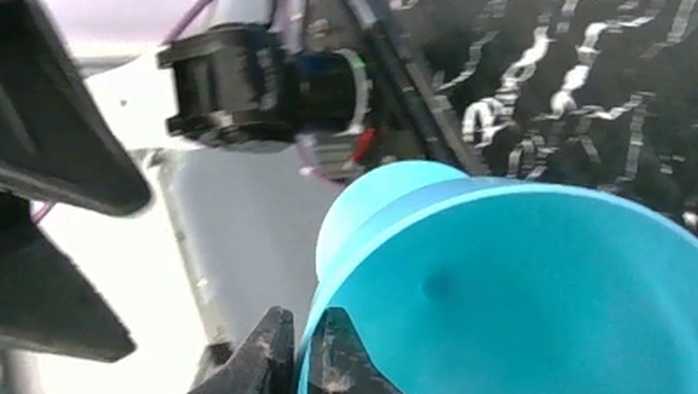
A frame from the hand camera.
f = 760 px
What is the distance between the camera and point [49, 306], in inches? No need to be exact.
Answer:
11 inches
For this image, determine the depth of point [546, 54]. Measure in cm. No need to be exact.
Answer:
42 centimetres
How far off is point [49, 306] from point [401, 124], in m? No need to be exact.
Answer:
0.31 metres
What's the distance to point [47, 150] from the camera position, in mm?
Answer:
219 millimetres
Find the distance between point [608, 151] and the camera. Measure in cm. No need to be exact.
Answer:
38 centimetres
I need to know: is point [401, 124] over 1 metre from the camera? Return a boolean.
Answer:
false
